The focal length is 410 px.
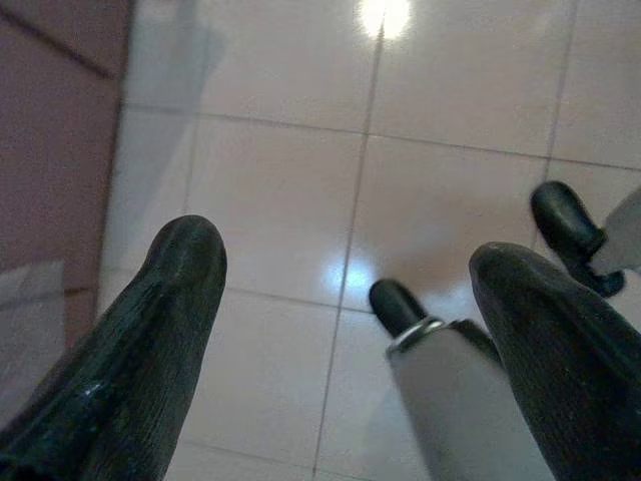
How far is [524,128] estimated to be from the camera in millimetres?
622

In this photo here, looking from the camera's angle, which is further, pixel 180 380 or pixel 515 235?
pixel 515 235

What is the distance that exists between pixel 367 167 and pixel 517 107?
244mm

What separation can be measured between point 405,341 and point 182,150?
1.599ft

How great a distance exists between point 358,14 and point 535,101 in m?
0.302

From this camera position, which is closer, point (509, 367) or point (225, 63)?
point (509, 367)

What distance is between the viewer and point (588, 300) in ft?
0.231

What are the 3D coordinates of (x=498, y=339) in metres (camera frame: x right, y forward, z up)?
(0.038, 0.088, -0.022)

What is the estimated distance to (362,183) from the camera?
0.641 metres

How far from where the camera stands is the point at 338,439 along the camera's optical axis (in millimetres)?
673

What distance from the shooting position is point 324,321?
2.184ft

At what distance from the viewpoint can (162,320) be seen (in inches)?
2.61

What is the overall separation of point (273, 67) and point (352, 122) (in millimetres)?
151

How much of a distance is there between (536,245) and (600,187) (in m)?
0.128

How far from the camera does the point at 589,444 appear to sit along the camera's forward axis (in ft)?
0.199

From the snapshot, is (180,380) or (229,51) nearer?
(180,380)

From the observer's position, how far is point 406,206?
643 millimetres

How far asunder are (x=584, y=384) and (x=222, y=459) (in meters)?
0.751

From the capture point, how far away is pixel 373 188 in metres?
0.640

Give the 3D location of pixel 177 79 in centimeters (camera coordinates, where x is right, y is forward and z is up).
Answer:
(-23.3, 65.0, 25.5)

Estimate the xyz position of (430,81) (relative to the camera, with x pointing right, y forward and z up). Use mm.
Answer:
(162, 622, 241)
